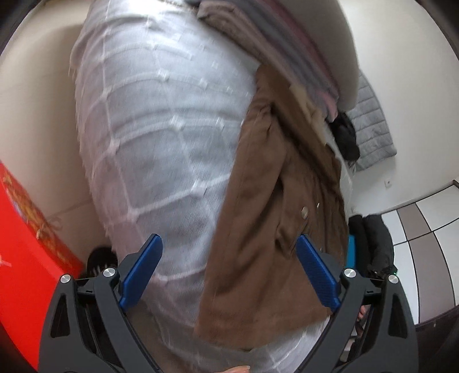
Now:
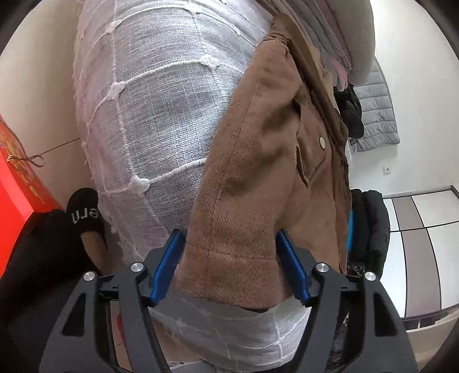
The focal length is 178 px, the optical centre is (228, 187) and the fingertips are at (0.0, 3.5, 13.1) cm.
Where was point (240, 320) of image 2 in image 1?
[242, 353]
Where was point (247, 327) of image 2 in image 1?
[247, 357]
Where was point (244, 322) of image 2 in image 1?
[244, 354]
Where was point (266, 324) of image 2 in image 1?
[261, 355]
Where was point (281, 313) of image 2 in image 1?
[273, 346]
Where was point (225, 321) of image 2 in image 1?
[232, 354]
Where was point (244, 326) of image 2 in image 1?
[245, 356]
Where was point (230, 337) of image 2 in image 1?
[237, 364]
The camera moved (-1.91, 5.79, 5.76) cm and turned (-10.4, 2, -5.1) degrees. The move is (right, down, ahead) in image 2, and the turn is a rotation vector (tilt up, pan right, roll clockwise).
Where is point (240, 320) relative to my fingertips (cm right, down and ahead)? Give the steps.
In image 1: (242, 353)
Lens distortion: too large to triangulate
Estimated depth ≈ 13.5 cm
Right of the camera ≈ 1.1 cm
Down from the camera ≈ 12.6 cm
From the fingertips = (right, down, depth) - fingertips = (1.1, 12.6, 13.5) - (0.0, 3.5, 13.1) = (1.1, 9.1, 0.4) cm
Would closing now pinch that exact spot? no
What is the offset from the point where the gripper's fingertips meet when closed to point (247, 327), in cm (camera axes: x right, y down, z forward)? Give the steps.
In image 1: (247, 357)
Lens distortion: too large to triangulate
Estimated depth ≈ 13.8 cm
Right of the camera ≈ 1.9 cm
Down from the camera ≈ 14.2 cm
From the fingertips = (right, down, depth) - fingertips = (1.9, 14.2, 13.8) - (0.0, 3.5, 13.1) = (1.9, 10.7, 0.7) cm
Would closing now pinch that exact spot? no
